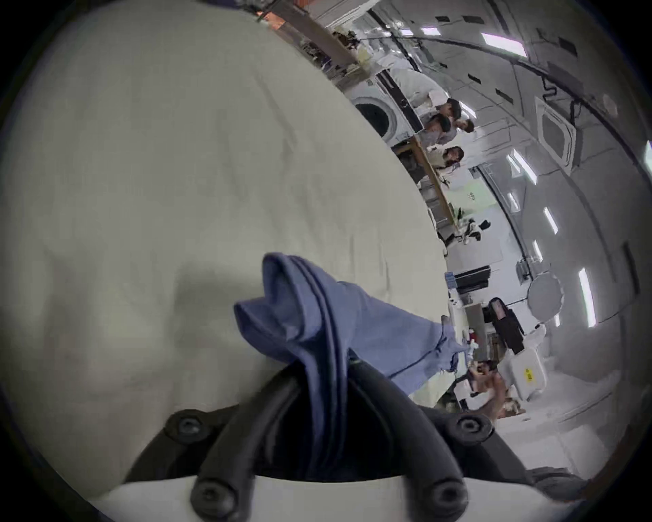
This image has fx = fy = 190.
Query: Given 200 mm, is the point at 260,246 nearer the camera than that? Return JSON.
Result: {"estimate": true}
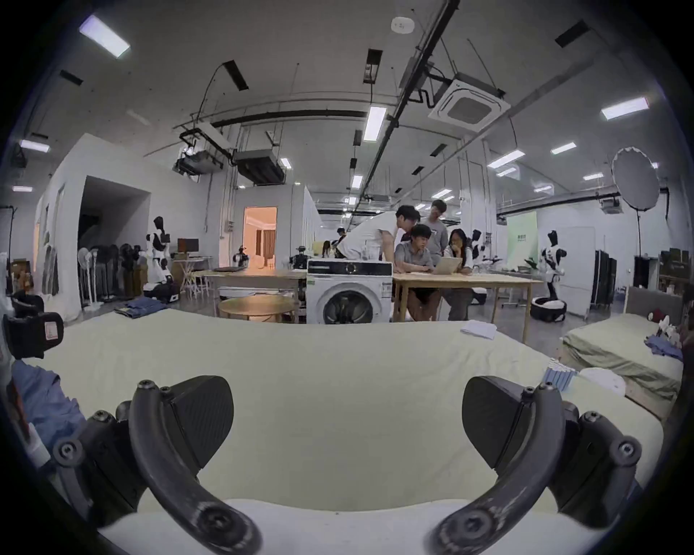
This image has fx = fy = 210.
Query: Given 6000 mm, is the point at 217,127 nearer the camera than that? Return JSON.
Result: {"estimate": true}
